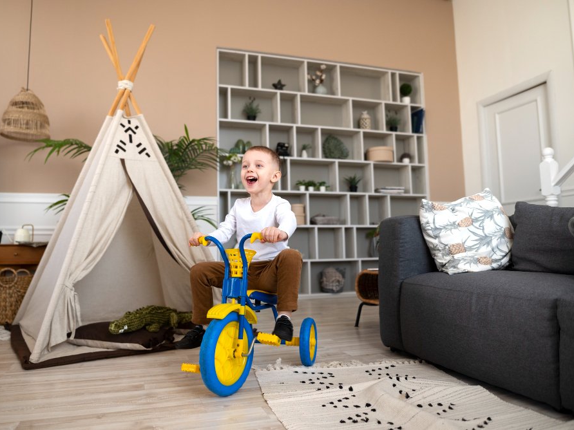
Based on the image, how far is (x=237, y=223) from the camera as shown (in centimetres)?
187

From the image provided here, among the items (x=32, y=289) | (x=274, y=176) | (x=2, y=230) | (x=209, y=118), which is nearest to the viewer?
(x=274, y=176)

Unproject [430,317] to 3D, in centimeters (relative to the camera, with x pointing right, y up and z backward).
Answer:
(57, -41, -168)

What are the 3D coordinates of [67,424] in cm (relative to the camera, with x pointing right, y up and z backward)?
(-62, -60, -118)

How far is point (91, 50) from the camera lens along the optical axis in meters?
3.63

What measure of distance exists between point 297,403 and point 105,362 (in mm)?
981

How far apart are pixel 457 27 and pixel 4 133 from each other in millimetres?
4835

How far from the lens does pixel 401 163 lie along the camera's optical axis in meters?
4.62

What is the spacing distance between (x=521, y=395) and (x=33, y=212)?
3488 mm

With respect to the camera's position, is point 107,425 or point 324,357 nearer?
point 107,425

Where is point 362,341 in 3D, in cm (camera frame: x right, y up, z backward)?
(40, -67, -223)

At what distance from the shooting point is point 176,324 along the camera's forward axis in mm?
2310

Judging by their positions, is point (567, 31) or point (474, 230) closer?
point (474, 230)

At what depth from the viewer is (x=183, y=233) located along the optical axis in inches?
93.0

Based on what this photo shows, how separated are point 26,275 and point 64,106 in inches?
57.4

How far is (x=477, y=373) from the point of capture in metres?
1.47

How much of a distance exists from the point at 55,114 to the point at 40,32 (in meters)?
0.72

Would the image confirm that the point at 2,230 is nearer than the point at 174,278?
No

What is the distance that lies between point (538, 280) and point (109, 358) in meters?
1.79

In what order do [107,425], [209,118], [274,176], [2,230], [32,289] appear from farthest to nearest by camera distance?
1. [209,118]
2. [2,230]
3. [32,289]
4. [274,176]
5. [107,425]

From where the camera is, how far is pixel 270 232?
4.74 feet

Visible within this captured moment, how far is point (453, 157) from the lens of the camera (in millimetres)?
4883

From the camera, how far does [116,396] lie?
140 centimetres
